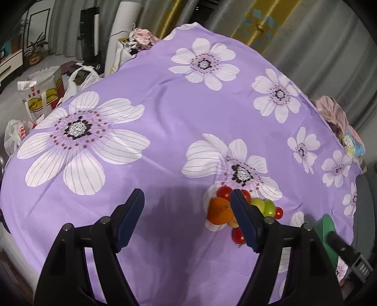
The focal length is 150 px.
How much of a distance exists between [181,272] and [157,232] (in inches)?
2.49

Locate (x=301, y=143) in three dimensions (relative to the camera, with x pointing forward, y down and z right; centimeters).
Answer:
(53.4, -5.2, 53.3)

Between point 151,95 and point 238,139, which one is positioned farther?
point 238,139

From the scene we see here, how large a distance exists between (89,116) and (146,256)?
0.799 ft

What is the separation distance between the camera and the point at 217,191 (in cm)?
23.1

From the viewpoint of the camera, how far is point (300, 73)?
67.3cm

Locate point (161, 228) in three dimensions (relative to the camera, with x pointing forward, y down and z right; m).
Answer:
(0.167, 0.096, -0.036)

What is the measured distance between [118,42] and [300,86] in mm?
1155

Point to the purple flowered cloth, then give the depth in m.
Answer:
[165,113], 0.295 m

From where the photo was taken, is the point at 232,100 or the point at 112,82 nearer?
the point at 112,82

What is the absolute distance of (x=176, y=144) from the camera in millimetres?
263

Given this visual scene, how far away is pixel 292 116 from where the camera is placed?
49.0 cm

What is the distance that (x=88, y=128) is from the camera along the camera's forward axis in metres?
0.201

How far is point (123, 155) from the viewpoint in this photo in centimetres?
20.7

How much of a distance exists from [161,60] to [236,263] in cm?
61.7

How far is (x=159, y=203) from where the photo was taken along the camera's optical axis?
0.614 feet

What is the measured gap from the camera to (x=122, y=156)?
0.205m

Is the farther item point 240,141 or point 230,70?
point 230,70
